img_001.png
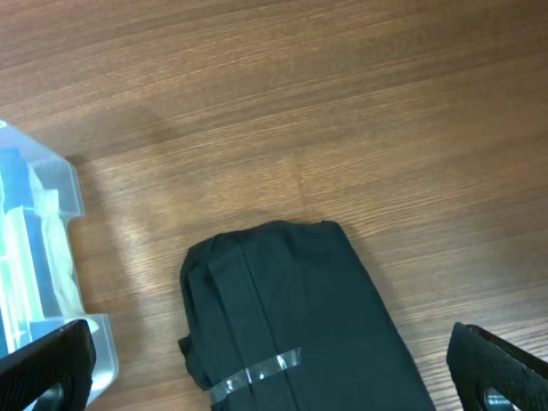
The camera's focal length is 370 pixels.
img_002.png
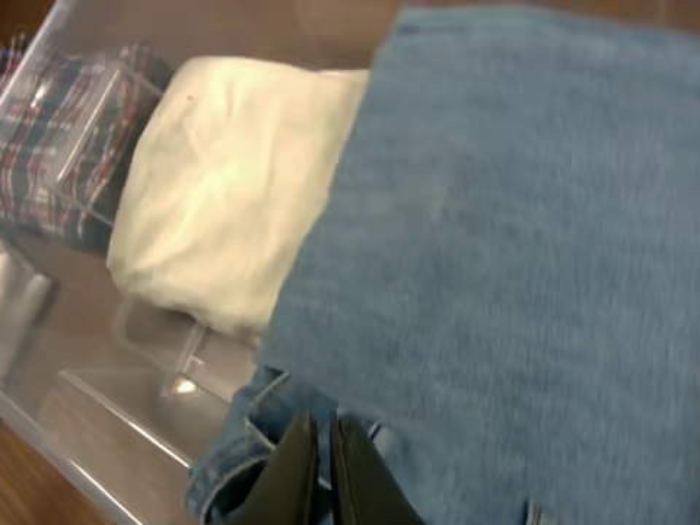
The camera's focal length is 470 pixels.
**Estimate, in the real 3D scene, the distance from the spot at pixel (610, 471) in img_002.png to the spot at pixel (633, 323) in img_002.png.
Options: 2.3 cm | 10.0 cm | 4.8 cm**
4.8 cm

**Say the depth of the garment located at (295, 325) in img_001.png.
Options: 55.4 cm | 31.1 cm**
31.1 cm

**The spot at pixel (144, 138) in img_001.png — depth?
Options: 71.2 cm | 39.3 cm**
39.3 cm

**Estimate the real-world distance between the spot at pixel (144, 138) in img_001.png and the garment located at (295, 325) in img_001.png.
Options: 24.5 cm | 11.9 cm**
24.5 cm

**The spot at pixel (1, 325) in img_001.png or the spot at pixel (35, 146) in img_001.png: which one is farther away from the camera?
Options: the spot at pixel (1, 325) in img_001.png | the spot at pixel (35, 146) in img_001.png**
the spot at pixel (35, 146) in img_001.png

